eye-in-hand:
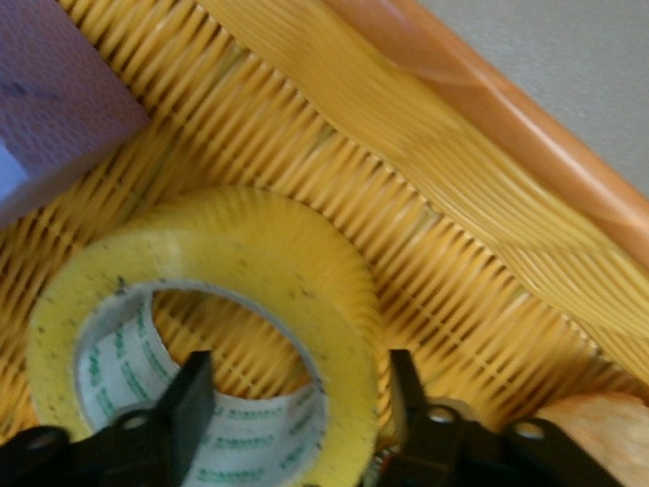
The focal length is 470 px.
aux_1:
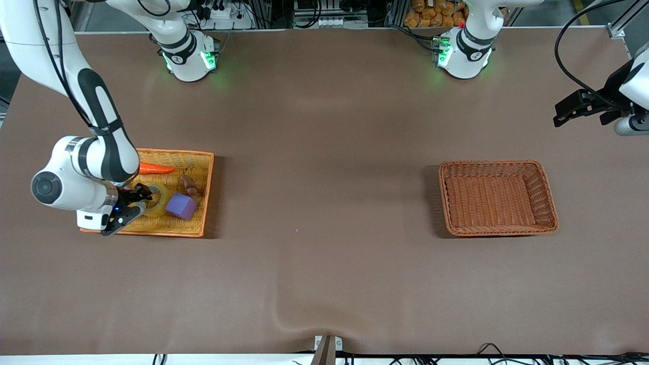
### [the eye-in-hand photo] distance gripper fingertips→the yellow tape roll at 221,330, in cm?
4.2 centimetres.

